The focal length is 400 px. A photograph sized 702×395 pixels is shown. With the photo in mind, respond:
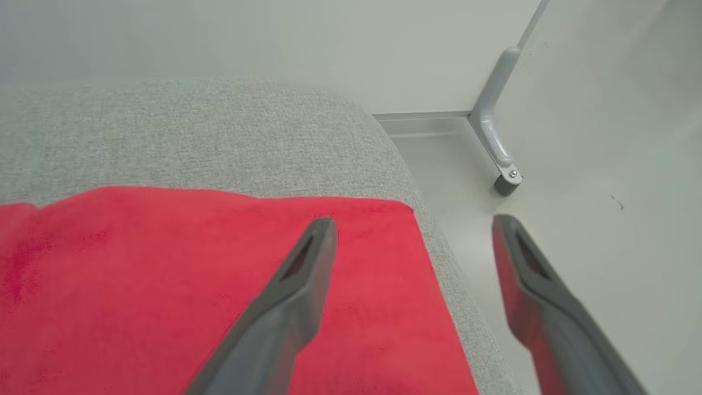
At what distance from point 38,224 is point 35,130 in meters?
0.141

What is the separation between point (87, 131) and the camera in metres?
0.271

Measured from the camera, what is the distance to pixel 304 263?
0.095 meters

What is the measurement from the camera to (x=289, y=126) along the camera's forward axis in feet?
1.045

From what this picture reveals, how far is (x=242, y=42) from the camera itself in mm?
572

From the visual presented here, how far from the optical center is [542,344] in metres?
0.069

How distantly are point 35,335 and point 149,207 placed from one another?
57 millimetres

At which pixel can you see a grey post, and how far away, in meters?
(487,123), 0.797 meters

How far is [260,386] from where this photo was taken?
2.77 inches

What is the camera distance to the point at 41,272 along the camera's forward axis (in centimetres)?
15.0

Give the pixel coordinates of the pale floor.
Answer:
(648, 270)

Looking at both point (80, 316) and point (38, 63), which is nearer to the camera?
point (80, 316)

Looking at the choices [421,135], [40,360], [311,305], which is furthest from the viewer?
[421,135]

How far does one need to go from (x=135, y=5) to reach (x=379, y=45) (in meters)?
0.330

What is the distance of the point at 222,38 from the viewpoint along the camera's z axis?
56.0cm

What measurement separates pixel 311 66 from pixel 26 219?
0.517 metres

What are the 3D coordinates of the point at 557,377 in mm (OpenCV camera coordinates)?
(35, 30, 62)

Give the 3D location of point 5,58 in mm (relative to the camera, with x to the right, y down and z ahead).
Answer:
(-417, -169, 513)

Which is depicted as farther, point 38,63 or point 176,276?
point 38,63
